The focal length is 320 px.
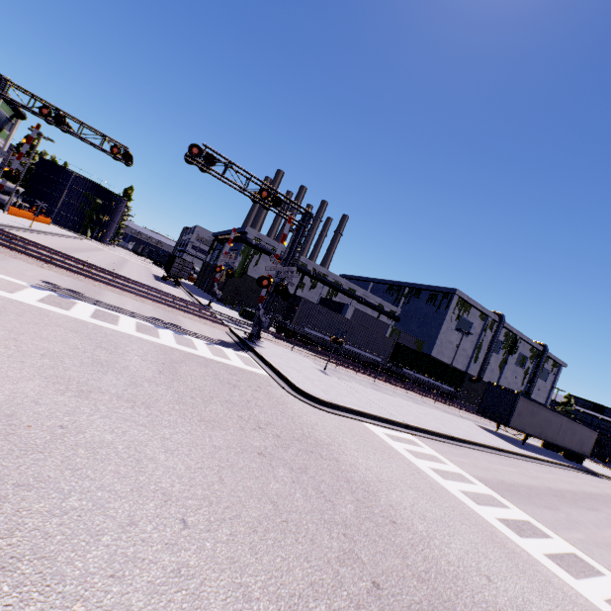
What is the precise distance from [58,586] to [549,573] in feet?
26.8

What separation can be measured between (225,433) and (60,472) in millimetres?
2966

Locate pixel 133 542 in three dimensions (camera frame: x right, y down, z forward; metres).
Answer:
(-1.68, 2.32, 3.14)

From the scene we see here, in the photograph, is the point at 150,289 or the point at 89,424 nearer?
the point at 89,424

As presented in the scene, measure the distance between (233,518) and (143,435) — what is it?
6.57 feet

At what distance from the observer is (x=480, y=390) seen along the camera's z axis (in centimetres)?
5591

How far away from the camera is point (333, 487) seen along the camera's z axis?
19.4ft

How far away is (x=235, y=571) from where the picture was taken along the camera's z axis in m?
3.30

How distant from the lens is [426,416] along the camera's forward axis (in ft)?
59.8

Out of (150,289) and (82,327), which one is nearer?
(82,327)

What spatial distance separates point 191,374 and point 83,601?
661 centimetres

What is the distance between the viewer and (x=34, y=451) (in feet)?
12.3

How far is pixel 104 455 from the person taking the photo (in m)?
4.18

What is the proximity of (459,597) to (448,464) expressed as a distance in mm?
7447

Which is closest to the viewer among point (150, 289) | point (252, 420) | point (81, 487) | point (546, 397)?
point (81, 487)

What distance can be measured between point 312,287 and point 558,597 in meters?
43.5

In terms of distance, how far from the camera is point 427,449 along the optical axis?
11907mm

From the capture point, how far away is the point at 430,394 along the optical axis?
113ft

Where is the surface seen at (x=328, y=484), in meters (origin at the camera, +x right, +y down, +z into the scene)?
(0.43, 3.36, 5.96)

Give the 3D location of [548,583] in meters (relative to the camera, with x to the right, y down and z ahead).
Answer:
(4.41, 5.06, 5.78)

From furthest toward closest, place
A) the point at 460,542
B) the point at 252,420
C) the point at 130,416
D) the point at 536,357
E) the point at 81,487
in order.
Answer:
the point at 536,357
the point at 252,420
the point at 460,542
the point at 130,416
the point at 81,487

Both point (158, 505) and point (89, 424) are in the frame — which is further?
point (89, 424)

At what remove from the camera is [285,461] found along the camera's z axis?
616 cm
